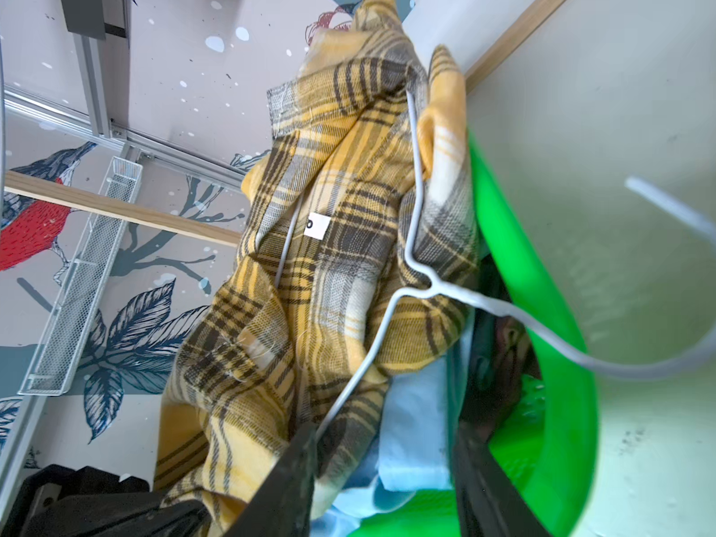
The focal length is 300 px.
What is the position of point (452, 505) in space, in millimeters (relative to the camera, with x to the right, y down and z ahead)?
(45, 103, 138)

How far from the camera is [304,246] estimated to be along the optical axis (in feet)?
0.646

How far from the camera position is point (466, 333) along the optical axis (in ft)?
0.542

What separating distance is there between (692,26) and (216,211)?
3.060 ft

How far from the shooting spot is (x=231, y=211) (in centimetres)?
90.5

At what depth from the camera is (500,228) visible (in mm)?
129

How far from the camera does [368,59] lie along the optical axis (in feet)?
0.572

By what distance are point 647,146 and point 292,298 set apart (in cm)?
23.0

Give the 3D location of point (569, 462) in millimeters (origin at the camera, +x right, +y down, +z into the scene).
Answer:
(68, 58, 91)

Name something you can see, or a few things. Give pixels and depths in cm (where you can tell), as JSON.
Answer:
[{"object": "light blue shirt", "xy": [415, 419], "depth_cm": 15.2}, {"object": "wire hanger", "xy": [434, 283]}]

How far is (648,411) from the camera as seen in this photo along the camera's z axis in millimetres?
141

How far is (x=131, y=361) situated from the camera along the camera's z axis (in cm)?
70.7

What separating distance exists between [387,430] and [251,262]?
133 millimetres

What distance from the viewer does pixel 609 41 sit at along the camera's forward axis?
191 millimetres

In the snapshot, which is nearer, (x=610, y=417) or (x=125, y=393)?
(x=610, y=417)

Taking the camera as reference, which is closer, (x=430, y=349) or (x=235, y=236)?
(x=430, y=349)

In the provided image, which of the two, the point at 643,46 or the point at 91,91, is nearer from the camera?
the point at 643,46

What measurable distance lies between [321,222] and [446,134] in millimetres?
89
